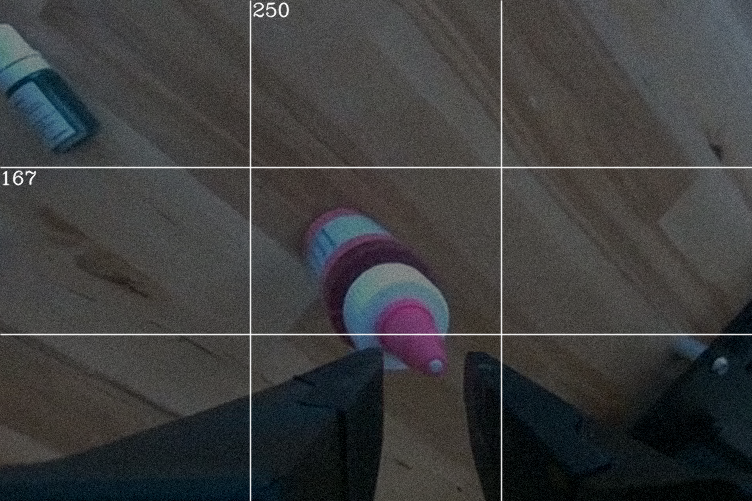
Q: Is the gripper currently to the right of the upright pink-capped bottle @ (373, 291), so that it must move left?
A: Yes.
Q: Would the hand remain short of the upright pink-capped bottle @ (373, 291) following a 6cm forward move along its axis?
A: No.
